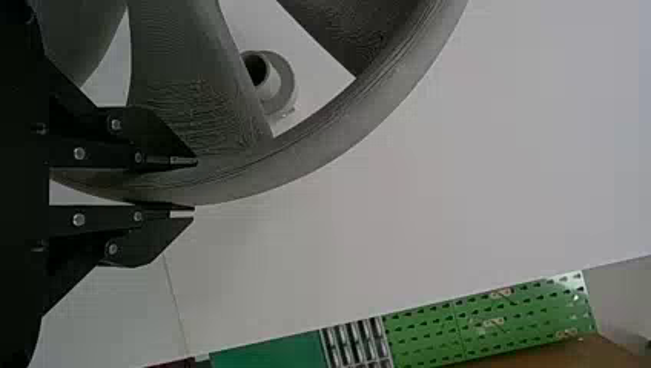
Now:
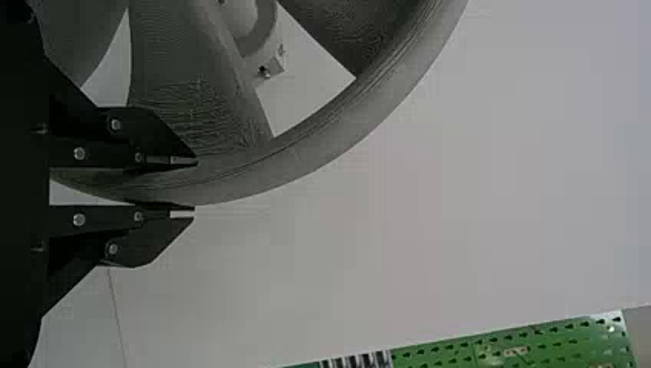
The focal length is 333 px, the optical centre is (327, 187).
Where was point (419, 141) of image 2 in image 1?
[399, 162]
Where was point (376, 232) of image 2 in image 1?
[369, 230]
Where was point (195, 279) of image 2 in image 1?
[234, 271]
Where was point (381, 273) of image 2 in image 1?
[373, 260]
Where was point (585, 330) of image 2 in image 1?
[554, 300]
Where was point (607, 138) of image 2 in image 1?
[533, 156]
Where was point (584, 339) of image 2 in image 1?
[553, 308]
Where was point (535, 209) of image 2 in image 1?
[483, 209]
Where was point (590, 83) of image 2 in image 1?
[521, 116]
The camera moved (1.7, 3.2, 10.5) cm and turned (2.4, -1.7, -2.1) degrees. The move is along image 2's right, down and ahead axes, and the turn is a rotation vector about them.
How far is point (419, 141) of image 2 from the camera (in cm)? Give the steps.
Match in image 1: (399, 162)
Lens distortion: small
With the camera's turn undone = (399, 162) rotated by (-2.4, 1.7, 2.1) degrees = (410, 179)
Disparity in y = 179 - 141 = 38 px
Pixels from centre = 179 - 187 = -8 px
Depth = (focal length * move down - pixels from centre * move ahead) / disparity = (333 * 3.2 - (-8) * 10.5) / 38 = (1065.6 - (-84)) / 38 = 1149.6 / 38 = 30.3 cm
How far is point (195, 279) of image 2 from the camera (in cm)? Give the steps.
Match in image 1: (234, 271)
Lens distortion: small
With the camera's turn undone = (234, 271) rotated by (-2.4, 1.7, 2.1) degrees = (240, 282)
Disparity in x = 240 - 195 = 45 px
Pixels from centre = 240 - 327 = -87 px
Depth = (focal length * move right - pixels from centre * move ahead) / disparity = (333 * 1.7 - (-87) * 10.5) / 45 = (566.1 - (-913.5)) / 45 = 1479.6 / 45 = 32.9 cm
